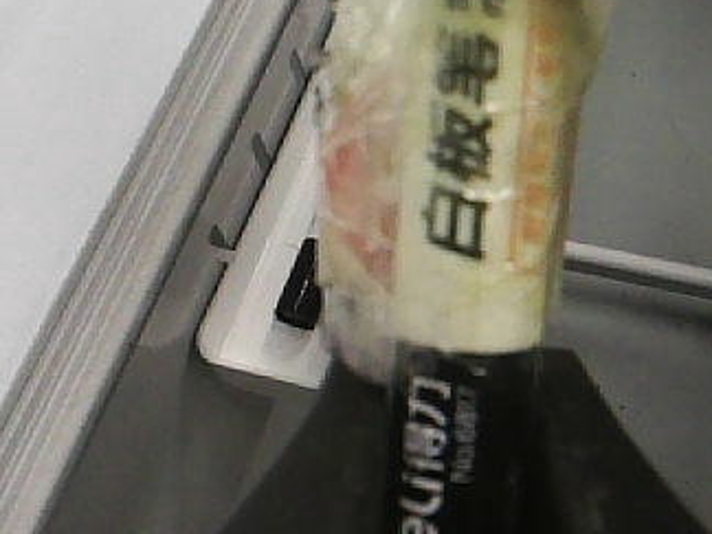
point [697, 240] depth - 1.150 meters
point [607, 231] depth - 1.170 meters
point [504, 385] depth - 0.090 meters
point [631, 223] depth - 1.169 meters
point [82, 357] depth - 0.243 meters
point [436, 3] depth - 0.088 meters
